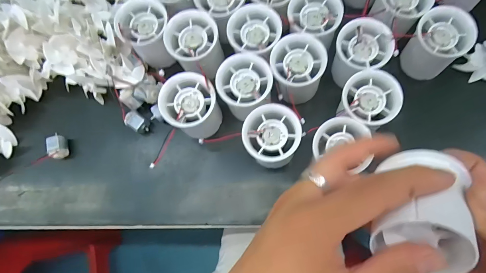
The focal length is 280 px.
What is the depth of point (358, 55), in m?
0.273
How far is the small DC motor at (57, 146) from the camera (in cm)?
31.8
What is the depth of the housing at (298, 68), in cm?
29.6
